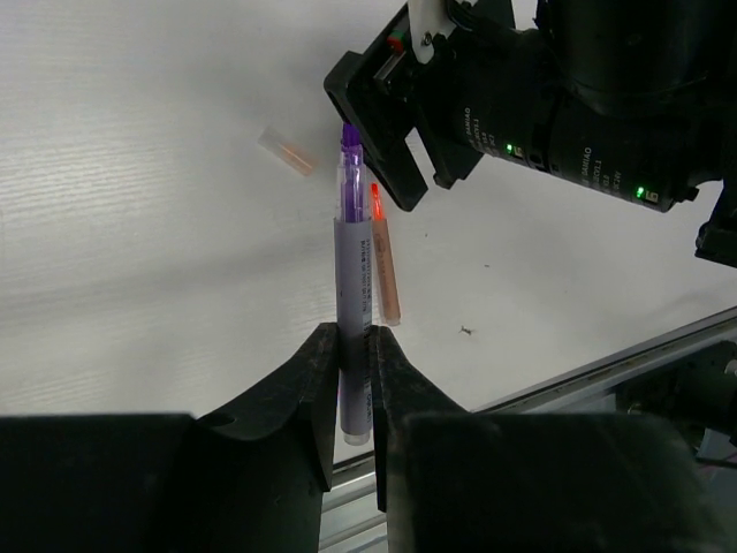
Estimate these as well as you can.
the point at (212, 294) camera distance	0.29 m.
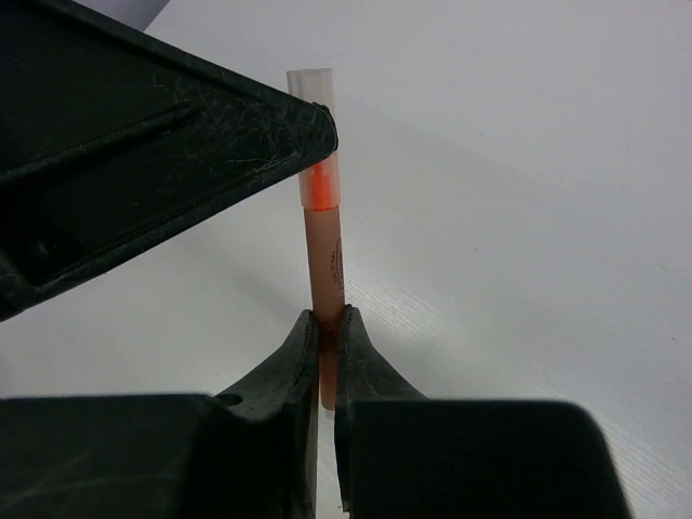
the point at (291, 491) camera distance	0.06 m.
